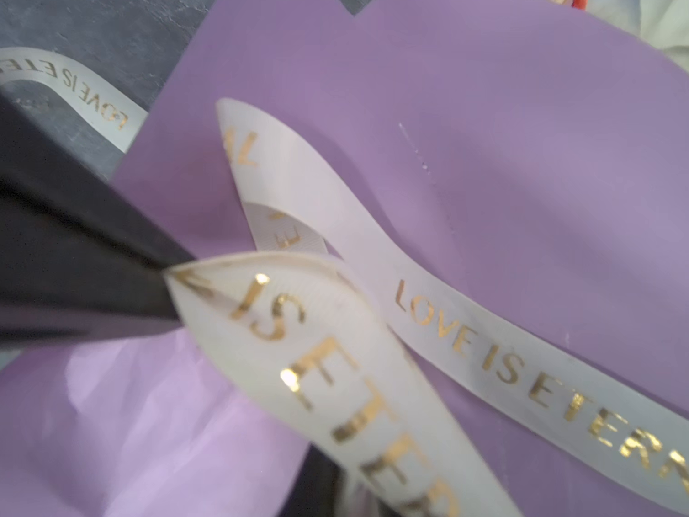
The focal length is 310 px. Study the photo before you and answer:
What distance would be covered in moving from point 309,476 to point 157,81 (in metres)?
0.222

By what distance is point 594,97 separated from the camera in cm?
10.6

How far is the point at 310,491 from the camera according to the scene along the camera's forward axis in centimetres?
6.4

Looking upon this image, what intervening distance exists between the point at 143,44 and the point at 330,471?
0.258m

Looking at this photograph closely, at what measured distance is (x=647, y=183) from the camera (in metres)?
0.097

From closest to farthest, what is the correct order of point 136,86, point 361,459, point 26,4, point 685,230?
point 361,459, point 685,230, point 136,86, point 26,4

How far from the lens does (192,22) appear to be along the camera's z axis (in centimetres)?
21.1

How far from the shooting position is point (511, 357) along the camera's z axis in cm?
10.2

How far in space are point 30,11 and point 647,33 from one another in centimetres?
35.5

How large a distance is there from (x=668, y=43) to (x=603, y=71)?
1.8 centimetres

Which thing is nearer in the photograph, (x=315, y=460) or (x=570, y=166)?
(x=315, y=460)

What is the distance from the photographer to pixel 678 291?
0.304ft

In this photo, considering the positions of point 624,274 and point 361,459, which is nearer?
point 361,459

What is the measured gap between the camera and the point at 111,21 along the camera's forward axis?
21.2 cm

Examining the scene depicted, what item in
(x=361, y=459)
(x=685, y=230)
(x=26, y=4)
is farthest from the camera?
(x=26, y=4)

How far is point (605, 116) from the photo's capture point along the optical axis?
0.104 meters

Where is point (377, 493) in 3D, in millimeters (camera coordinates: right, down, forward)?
(6, 39, 56)

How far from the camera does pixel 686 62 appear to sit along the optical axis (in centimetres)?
9.8

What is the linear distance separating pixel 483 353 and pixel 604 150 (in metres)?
0.077

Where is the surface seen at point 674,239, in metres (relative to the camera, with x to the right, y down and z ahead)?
(0.104, -0.006, 0.093)

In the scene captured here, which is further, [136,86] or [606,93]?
[136,86]

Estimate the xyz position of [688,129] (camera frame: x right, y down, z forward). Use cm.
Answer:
(11.3, -4.0, 9.6)
